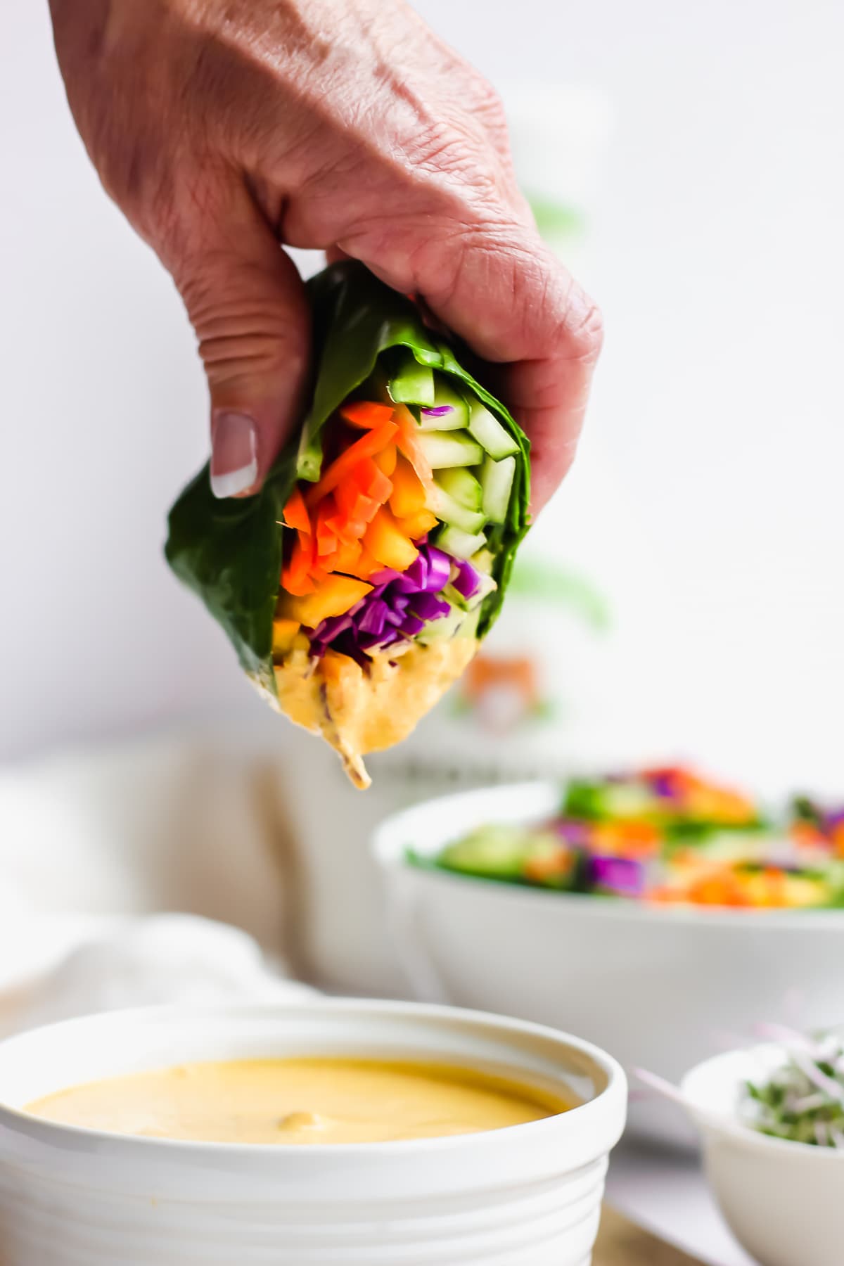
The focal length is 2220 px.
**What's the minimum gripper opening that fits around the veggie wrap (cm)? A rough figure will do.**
Around 6cm.

